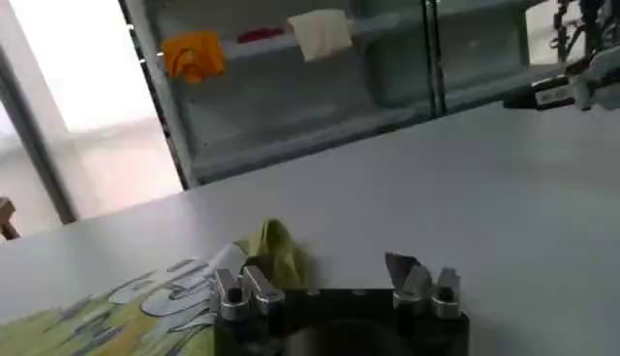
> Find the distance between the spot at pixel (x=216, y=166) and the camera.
From the viewpoint of this photo, the spot at pixel (x=216, y=166) is 1.123 metres away.
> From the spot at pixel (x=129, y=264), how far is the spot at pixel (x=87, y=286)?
The spot at pixel (x=129, y=264) and the spot at pixel (x=87, y=286) are 0.043 metres apart.
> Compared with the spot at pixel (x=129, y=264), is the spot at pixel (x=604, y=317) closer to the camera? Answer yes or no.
Yes
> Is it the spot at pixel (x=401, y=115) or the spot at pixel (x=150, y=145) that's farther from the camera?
Of the pair the spot at pixel (x=401, y=115) and the spot at pixel (x=150, y=145), the one farther out is the spot at pixel (x=150, y=145).
